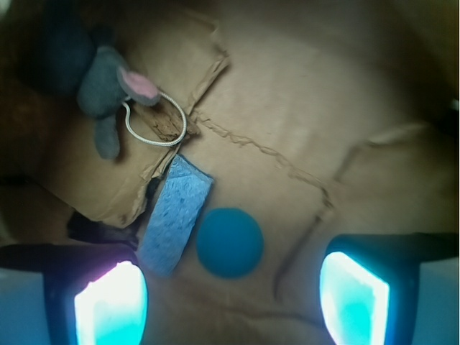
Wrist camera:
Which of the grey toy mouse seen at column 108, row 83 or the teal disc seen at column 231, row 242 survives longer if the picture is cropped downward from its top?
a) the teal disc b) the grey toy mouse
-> a
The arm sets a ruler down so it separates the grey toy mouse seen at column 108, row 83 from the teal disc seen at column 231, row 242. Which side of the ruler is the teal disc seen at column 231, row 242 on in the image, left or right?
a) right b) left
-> a
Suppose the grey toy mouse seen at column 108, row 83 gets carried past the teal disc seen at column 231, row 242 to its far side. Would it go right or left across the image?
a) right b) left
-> a
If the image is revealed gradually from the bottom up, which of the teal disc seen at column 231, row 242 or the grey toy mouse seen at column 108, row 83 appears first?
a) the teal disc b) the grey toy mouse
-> a
